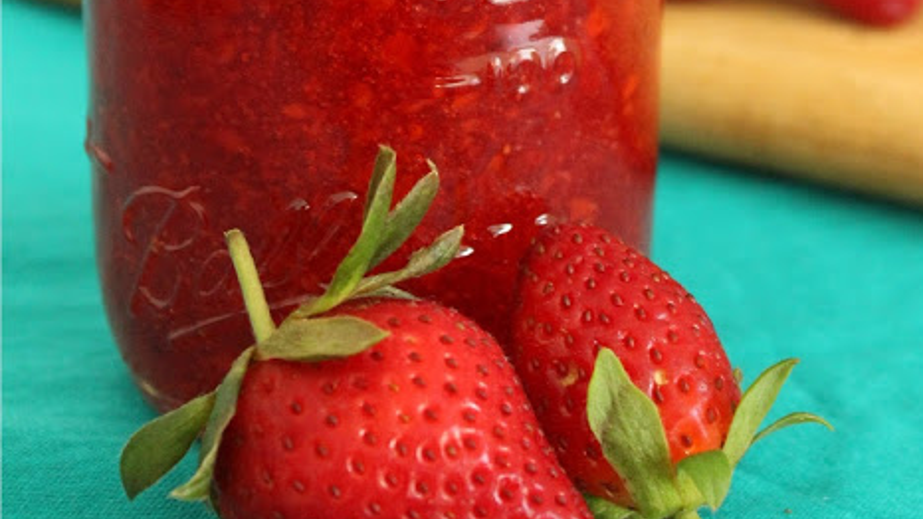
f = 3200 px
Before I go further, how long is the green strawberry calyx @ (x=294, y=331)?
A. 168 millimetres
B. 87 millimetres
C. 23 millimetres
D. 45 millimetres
D. 45 millimetres
